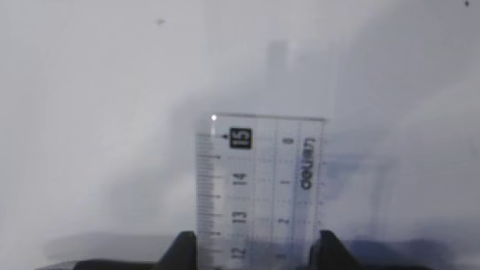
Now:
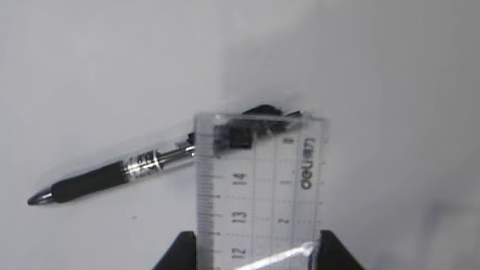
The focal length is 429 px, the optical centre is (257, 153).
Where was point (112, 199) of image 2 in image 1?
out of view
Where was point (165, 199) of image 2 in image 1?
[222, 3]
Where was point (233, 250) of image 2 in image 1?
moved
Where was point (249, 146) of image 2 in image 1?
moved
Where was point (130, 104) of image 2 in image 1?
out of view
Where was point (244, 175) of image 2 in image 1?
moved
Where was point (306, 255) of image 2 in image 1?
moved
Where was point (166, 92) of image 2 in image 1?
out of view
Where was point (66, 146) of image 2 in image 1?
out of view
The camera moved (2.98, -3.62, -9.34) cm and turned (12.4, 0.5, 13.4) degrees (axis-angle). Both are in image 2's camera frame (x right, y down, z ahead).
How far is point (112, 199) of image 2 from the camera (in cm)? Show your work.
Same point in image 1: out of view, so can't triangulate
Depth by eye ≈ 22.7 cm
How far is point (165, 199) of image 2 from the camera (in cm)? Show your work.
Same point in image 1: (222, 3)
Lens distortion: small
Without the rotation = (222, 3) rotated by (-12.4, -0.5, -13.4) degrees = (198, 112)
Shift in y = 112 − 199 = -87 px
Pixels from centre = 112 − 153 = -41 px
Depth = (focal length × move down − pixels from centre × move ahead) / shift = (429 × (-3.62) − (-41) × (-9.34)) / (-87) = (-1552.98 − 382.94) / (-87) = -1935.92 / (-87) = 22.3 cm
